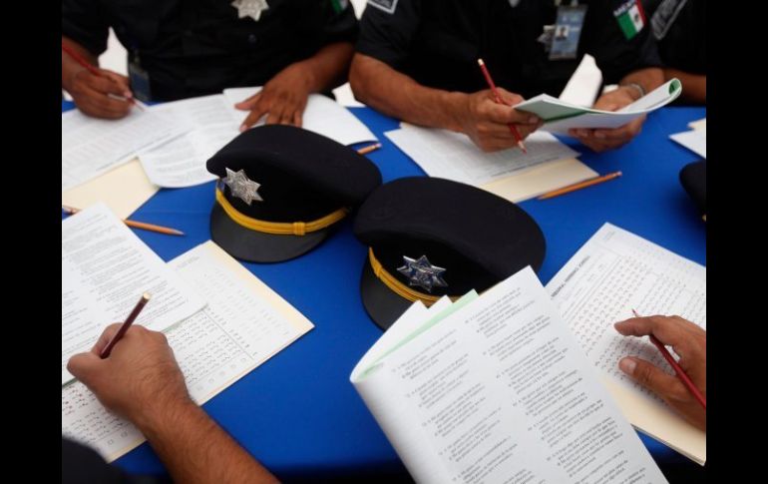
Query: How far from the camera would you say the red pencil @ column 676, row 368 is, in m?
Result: 0.684 m
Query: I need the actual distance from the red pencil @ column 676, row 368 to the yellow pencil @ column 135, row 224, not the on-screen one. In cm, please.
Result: 68.9 cm
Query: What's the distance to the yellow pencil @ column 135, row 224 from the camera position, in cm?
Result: 84.6 cm
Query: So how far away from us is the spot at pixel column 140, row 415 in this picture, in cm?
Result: 62.4 cm
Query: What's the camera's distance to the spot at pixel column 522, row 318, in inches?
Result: 23.6 in
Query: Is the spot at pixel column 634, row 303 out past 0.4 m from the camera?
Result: yep
